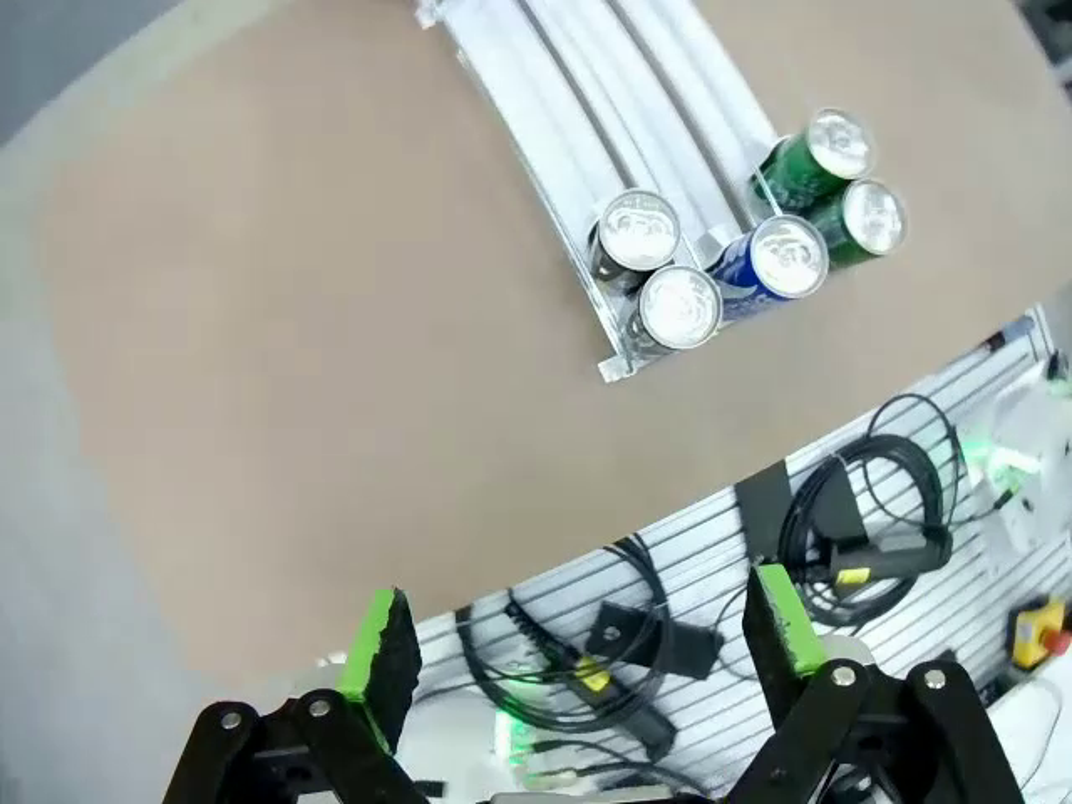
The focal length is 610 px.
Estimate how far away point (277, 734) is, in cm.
9.1
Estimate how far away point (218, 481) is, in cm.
49.5
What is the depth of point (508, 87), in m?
0.466
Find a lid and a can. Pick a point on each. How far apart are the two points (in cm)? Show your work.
Lid: at (639, 225), depth ≈ 35.6 cm
Can: at (776, 263), depth ≈ 33.9 cm
Offset across the image ≈ 8.5 cm
Depth offset = 35.6 - 33.9 = 1.7 cm
Distance = sqrt(offset across the image^2 + depth offset^2) = sqrt(8.5^2 + 1.7^2) = 8.7 cm
